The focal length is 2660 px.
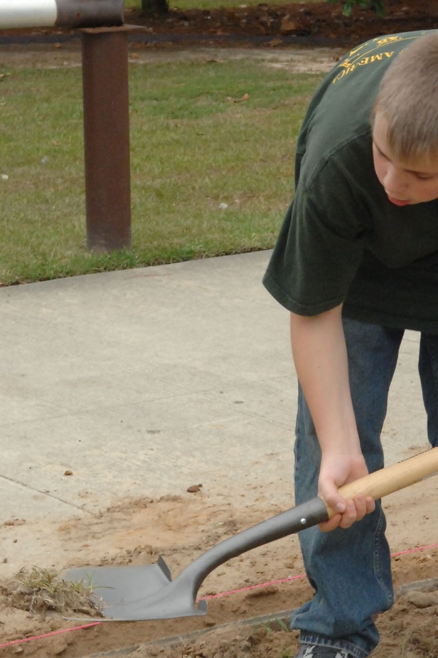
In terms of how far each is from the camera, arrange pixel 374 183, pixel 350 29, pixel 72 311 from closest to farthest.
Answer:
pixel 374 183, pixel 72 311, pixel 350 29

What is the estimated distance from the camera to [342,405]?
505 centimetres

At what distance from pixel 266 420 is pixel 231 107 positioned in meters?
11.6

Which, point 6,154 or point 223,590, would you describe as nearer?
point 223,590

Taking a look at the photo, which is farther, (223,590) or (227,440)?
(227,440)

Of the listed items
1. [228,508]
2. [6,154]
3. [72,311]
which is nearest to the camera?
[228,508]

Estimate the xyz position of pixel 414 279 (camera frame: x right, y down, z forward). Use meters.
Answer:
(0.40, -0.10, 5.37)

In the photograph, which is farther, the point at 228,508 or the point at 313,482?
the point at 228,508

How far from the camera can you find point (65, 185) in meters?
15.7

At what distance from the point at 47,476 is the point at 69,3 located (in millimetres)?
4254

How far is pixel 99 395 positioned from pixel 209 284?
2703 mm

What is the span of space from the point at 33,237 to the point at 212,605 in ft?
22.1

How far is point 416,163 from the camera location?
429 centimetres

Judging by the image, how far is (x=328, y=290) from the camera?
4.95m

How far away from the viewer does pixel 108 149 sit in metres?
12.3

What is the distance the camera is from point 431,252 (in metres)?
5.24

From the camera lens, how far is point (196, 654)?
5983mm

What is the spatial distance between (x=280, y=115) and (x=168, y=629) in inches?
524

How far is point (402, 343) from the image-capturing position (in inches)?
413

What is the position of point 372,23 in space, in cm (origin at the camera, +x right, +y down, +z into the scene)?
(164, -326, 2844)

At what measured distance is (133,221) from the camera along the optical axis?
13.9 m

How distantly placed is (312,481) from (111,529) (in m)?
1.57

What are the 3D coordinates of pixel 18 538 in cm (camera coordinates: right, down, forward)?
(-53, 55, 697)
